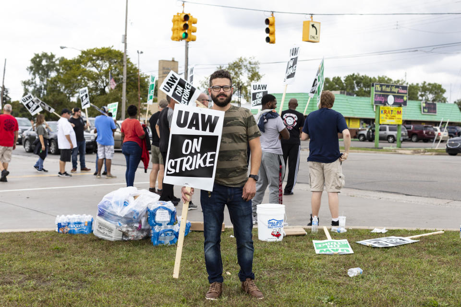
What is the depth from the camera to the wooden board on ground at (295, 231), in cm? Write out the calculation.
Edges: (283, 233), (307, 233)
True span across the view ≈ 31.6 cm
Apparent span = 307 - 283 = 24 px
Focal length ≈ 460 px
Distance from the camera = focal length · true span / apparent span = 460 · 31.6 / 24 = 605.7 cm
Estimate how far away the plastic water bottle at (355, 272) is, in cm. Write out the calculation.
Edges: (347, 273), (362, 270)
True span across the view ≈ 15.6 cm
Apparent span = √((362 - 347)² + (273 - 270)²) = 15 px
Distance from the camera = focal length · true span / apparent span = 460 · 15.6 / 15 = 478.4 cm
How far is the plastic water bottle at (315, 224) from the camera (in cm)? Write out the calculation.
Edges: (315, 216), (314, 232)
True span across the view ≈ 23.5 cm
Apparent span = √((315 - 314)² + (232 - 216)²) = 16 px
Distance from the camera = focal length · true span / apparent span = 460 · 23.5 / 16 = 675.6 cm
